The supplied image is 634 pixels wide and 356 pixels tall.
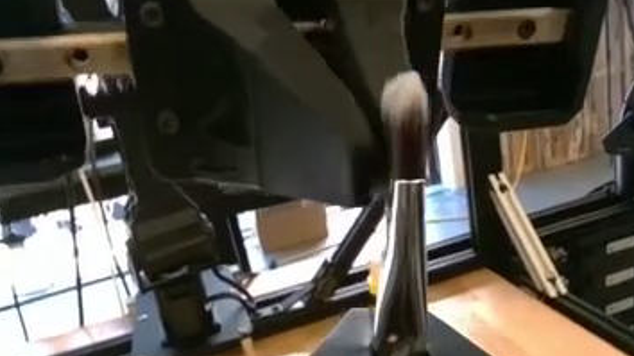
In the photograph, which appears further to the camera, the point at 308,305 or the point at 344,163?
the point at 308,305

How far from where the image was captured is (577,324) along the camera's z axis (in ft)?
1.75

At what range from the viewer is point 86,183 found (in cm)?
97.4

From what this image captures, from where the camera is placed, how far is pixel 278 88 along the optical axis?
0.10 metres

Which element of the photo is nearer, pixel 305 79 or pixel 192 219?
pixel 305 79

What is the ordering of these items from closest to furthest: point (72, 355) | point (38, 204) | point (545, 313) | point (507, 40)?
point (507, 40) < point (545, 313) < point (72, 355) < point (38, 204)

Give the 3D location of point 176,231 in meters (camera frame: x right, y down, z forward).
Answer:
(-0.139, 0.054, 0.573)

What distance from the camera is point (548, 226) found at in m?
0.71

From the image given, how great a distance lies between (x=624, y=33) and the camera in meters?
3.34

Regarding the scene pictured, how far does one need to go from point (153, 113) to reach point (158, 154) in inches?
0.41

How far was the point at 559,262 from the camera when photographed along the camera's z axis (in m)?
0.70

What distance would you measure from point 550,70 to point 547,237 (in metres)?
0.56

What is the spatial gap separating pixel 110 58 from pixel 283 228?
278.8 centimetres

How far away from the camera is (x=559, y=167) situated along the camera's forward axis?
347.3 cm

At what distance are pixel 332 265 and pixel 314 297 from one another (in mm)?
41

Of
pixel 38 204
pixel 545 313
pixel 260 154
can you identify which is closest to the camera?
pixel 260 154

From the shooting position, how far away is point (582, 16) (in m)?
0.17

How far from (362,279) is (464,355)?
0.60m

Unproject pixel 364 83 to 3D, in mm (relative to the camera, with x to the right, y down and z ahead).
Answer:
(9, -17, 105)

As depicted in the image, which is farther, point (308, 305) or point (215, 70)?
point (308, 305)

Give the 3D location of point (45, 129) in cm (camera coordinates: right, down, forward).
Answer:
(-7.2, -1.3, 15.7)

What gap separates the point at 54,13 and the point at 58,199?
3.027 ft

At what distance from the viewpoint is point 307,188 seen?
0.334 feet
